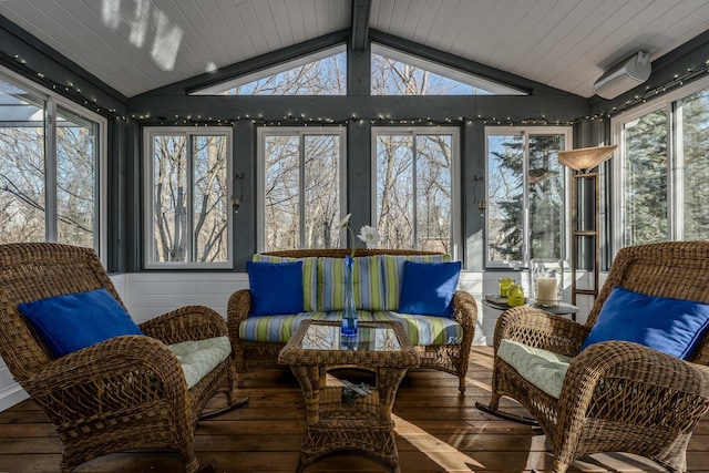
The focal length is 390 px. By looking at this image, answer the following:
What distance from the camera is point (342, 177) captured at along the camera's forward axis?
3.97 metres

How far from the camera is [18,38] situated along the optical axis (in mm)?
2566

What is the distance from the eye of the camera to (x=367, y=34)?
146 inches

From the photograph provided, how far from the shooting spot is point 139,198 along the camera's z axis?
391 cm

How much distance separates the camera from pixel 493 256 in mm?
3982

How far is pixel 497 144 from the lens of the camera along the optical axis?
13.2 ft

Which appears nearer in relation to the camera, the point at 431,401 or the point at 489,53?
the point at 431,401

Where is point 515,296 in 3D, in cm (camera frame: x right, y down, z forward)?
(114, 42, 274)

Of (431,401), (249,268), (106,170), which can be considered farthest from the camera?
(106,170)

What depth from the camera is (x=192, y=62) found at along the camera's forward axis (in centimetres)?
360

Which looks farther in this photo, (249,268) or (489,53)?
(489,53)

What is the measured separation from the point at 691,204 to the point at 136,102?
4925 mm

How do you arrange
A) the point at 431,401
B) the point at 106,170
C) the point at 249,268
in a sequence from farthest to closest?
the point at 106,170 > the point at 249,268 > the point at 431,401

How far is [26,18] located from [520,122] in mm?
4065

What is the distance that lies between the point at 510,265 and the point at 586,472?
2363 mm

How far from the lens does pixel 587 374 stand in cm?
150

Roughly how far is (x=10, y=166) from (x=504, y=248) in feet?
13.6

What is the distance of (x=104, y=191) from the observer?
3.65 m

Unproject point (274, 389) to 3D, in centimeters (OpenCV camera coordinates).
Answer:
(-56, 107, 271)

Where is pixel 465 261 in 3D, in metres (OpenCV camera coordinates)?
(1.12, 0.26, 3.91)

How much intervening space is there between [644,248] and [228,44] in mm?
3582

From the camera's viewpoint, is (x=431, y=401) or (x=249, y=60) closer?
(x=431, y=401)

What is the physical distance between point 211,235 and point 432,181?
92.0 inches
